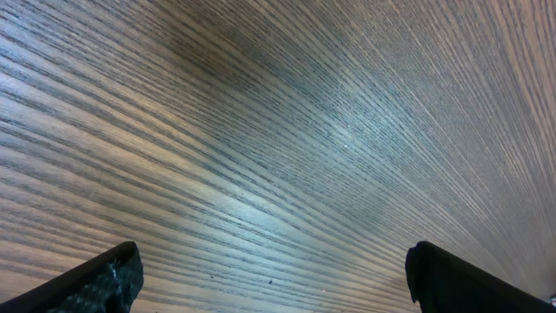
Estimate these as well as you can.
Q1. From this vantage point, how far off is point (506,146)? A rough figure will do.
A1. about 7 inches

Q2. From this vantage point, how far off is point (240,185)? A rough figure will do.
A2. about 5 inches

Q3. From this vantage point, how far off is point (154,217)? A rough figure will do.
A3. about 5 inches

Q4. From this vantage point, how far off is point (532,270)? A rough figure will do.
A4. about 15 inches

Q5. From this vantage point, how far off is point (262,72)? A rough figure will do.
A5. about 4 inches

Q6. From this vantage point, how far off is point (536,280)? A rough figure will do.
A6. about 16 inches

